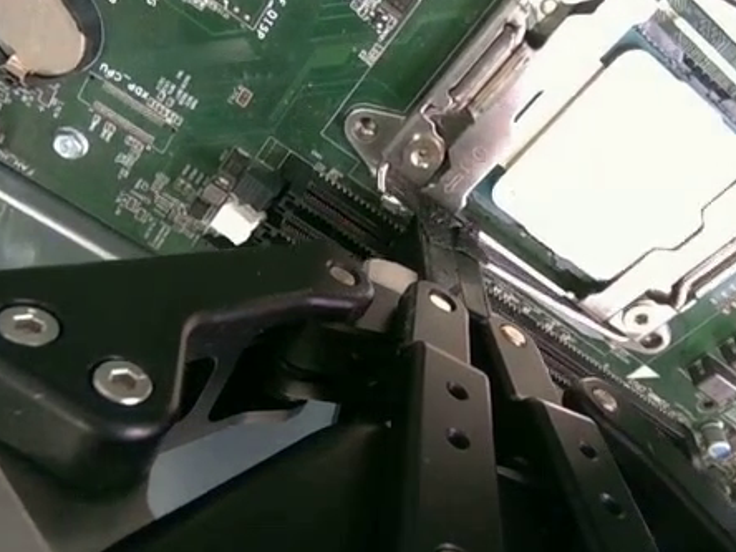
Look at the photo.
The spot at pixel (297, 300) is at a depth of 10 cm.
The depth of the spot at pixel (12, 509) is 7 cm.
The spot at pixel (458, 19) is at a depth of 13 cm.
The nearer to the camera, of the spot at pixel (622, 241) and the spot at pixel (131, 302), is the spot at pixel (131, 302).
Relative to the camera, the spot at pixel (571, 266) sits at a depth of 16 cm.
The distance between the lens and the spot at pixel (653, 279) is 15 cm.
